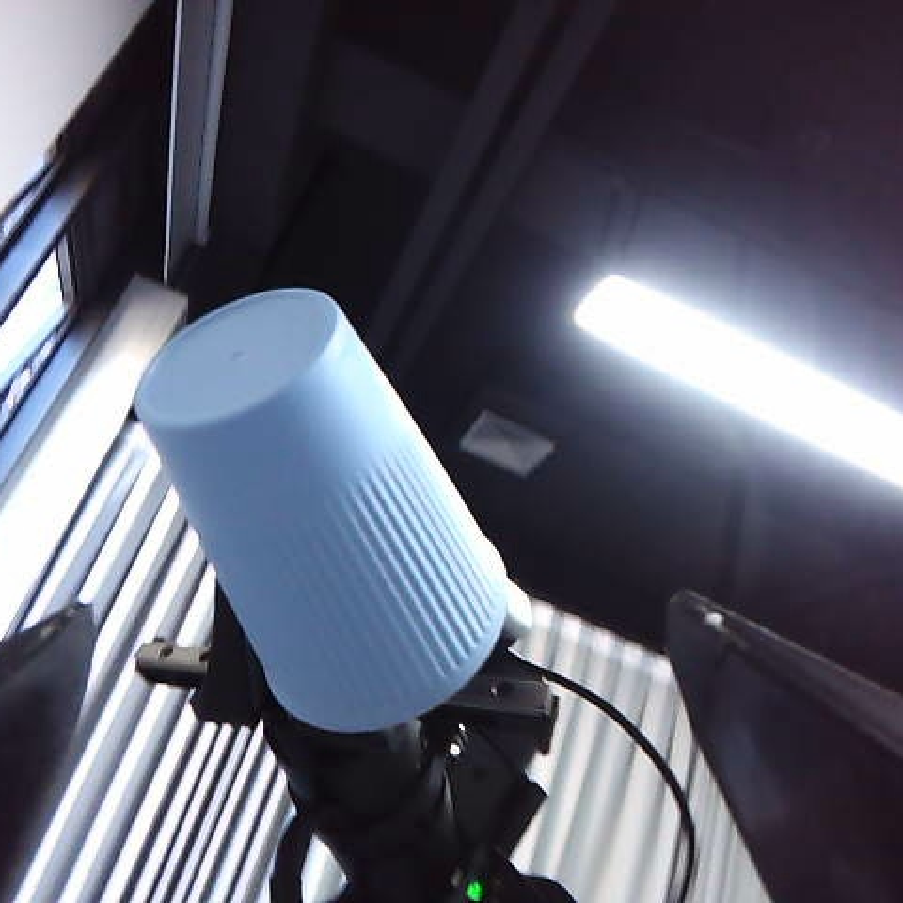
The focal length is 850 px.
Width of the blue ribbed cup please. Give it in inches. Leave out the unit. 2.6
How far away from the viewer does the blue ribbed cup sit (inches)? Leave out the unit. 8.7
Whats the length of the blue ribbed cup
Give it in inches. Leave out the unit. 5.1
